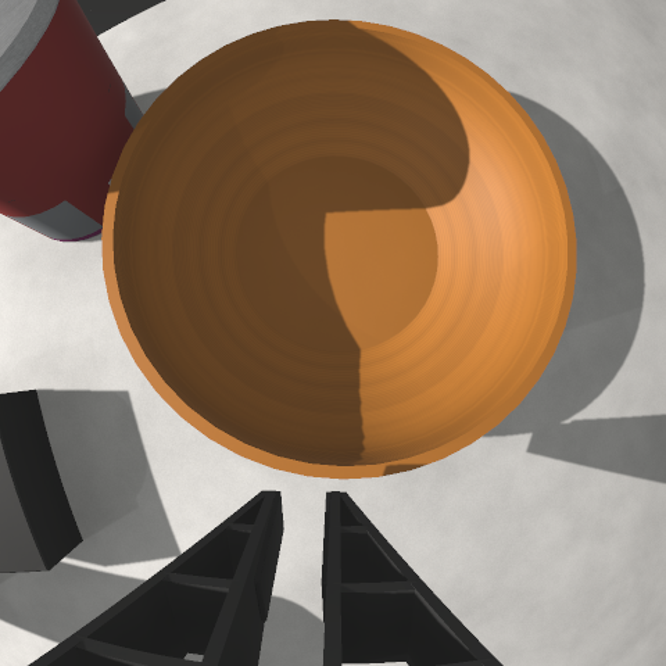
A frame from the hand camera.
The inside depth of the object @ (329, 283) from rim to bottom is 1.9 inches.
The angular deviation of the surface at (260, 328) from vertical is 59 degrees.
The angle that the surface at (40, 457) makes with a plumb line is 0 degrees.
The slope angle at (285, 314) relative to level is 0 degrees.
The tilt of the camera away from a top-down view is 5 degrees.
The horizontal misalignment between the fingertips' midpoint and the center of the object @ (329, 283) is 3.4 inches.
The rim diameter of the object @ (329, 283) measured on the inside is 6.3 inches.
